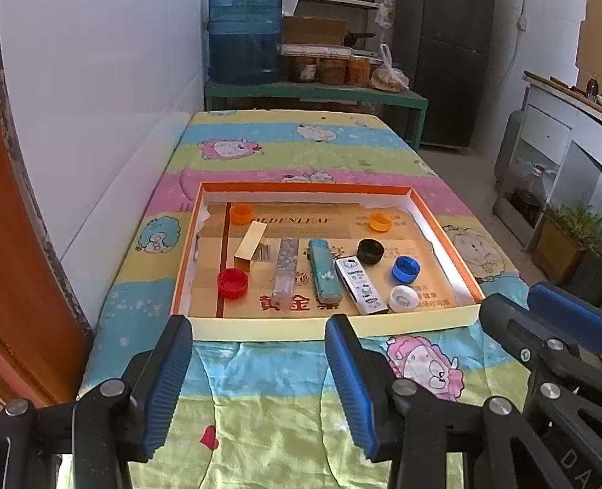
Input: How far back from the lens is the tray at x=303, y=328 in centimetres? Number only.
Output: 27.5
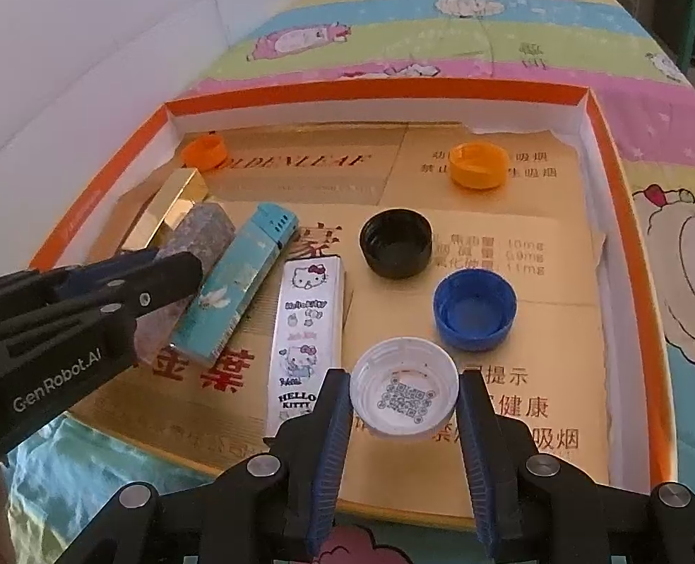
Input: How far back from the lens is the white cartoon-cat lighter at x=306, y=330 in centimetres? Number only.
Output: 16.1
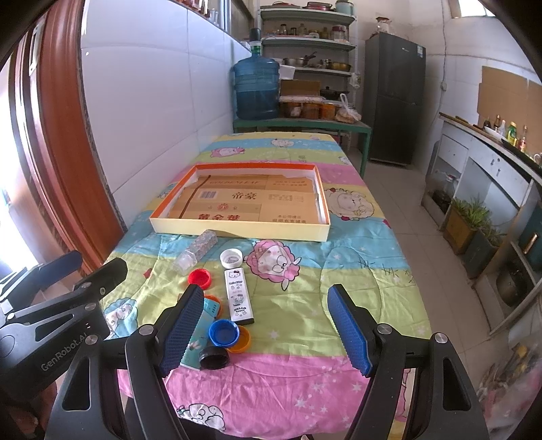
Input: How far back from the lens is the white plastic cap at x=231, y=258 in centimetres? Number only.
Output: 28.8
